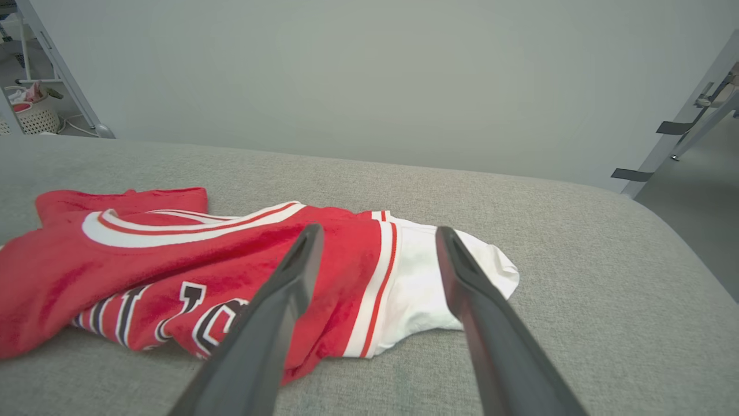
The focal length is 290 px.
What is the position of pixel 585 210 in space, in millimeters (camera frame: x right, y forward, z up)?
(238, 305, -3)

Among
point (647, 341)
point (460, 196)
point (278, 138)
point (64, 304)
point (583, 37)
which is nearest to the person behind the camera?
point (64, 304)

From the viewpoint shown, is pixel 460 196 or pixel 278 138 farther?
pixel 278 138

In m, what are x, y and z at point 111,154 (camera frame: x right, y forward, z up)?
(-0.335, 0.360, 0.069)

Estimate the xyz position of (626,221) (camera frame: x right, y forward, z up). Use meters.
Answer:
(0.279, 0.297, -0.015)

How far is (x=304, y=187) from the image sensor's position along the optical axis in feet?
1.019

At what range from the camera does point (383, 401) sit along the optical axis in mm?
158

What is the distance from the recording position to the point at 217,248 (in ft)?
0.571

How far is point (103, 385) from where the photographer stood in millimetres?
157

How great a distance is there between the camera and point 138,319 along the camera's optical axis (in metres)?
0.152

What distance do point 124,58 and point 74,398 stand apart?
2.148ft

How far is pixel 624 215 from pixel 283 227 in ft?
1.178

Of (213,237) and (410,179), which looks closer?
(213,237)

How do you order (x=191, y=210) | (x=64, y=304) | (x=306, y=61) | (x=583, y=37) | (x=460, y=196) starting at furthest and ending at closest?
(x=306, y=61), (x=583, y=37), (x=460, y=196), (x=191, y=210), (x=64, y=304)

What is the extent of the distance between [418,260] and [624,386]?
0.148 metres

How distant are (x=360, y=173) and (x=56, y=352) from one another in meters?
0.291

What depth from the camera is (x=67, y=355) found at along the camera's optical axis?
0.167 m

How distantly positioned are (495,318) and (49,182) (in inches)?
18.10

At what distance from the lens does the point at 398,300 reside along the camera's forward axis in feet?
0.622

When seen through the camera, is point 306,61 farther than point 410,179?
Yes

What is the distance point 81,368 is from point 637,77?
0.672 meters

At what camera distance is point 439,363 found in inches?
6.82

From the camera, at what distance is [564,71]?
0.406 m
